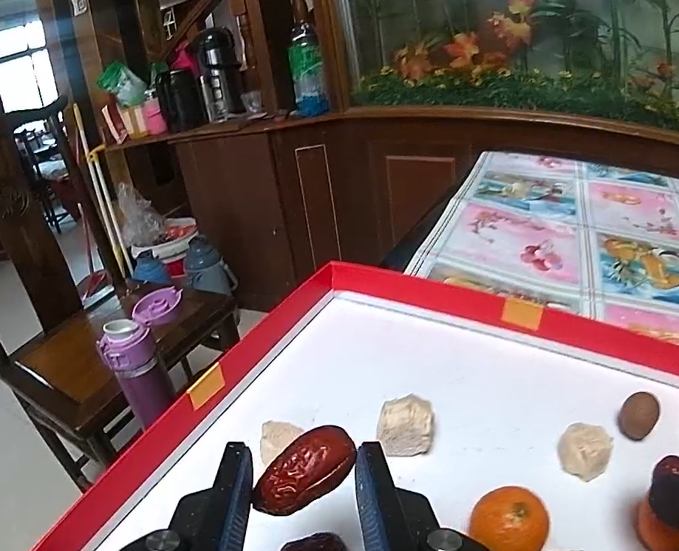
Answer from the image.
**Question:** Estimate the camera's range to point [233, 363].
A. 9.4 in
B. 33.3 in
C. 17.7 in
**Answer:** A. 9.4 in

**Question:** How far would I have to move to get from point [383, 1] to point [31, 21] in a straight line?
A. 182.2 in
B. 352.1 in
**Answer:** A. 182.2 in

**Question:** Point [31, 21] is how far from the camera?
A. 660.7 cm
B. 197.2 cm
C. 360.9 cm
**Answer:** C. 360.9 cm

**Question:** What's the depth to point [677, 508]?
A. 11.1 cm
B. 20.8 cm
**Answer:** A. 11.1 cm

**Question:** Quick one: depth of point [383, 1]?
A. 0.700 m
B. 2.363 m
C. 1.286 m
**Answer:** C. 1.286 m

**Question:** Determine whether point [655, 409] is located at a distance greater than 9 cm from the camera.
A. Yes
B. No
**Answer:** A. Yes

